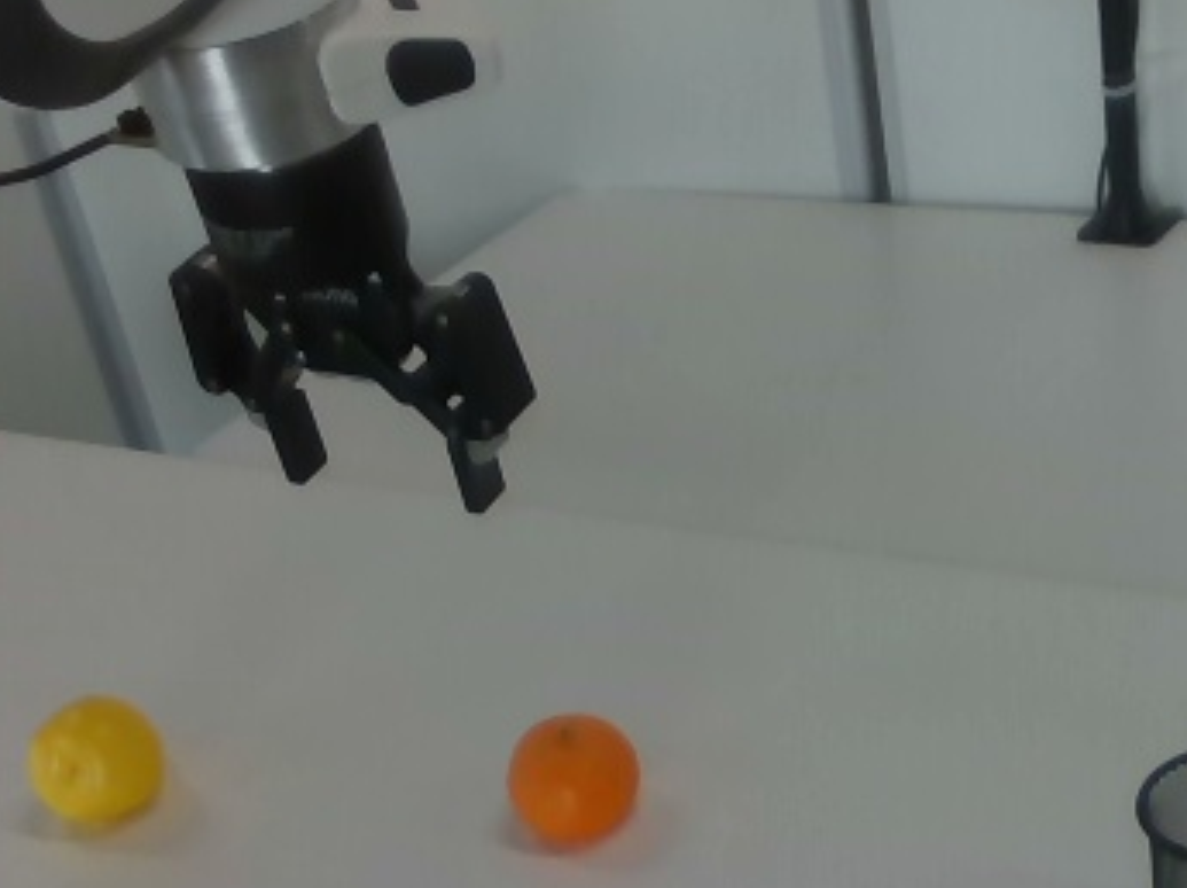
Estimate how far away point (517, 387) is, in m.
0.840
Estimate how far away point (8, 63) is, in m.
0.645
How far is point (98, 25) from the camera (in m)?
0.654
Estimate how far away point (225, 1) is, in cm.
71.6
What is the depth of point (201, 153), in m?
0.756
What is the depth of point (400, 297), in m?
0.820
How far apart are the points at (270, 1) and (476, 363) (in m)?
0.155
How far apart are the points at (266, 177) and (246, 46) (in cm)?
6.7
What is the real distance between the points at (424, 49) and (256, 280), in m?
0.110
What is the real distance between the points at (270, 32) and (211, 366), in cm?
18.8
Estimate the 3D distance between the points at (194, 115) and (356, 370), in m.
0.131
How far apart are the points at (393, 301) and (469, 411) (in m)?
0.054
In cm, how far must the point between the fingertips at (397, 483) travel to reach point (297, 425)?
5.0
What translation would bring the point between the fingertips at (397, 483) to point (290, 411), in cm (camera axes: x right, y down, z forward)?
-4.5, -3.1, -0.4
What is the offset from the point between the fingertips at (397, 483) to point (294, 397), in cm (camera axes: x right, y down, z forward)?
-4.4, -3.7, -0.2
